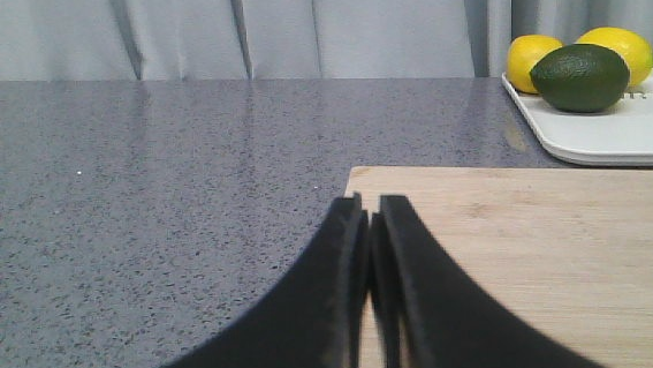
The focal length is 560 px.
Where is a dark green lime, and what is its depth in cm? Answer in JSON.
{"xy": [579, 77], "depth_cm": 51.3}
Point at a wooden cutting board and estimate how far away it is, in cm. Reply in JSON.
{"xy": [615, 260], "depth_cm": 28.0}
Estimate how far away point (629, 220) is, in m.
0.317
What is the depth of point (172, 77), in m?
0.720
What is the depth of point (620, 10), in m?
0.700
